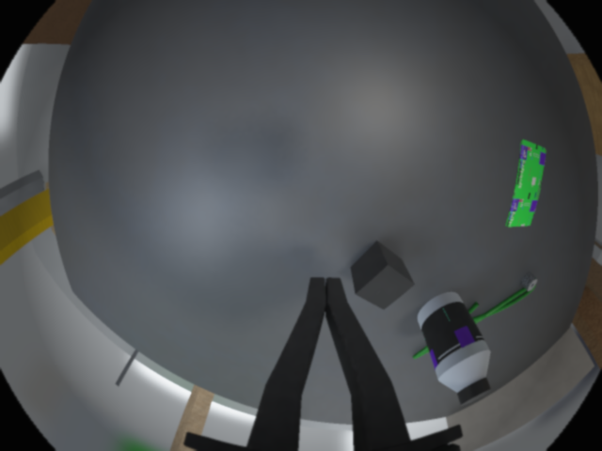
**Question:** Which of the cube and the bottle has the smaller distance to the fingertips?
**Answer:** The cube

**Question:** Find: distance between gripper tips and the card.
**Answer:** 8.3 inches

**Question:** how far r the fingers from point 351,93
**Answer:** 4.6 inches

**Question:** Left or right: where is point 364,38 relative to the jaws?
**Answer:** Right

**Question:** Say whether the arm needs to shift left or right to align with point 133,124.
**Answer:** Left

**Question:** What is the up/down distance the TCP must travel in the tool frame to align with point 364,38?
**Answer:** 5.7 inches up

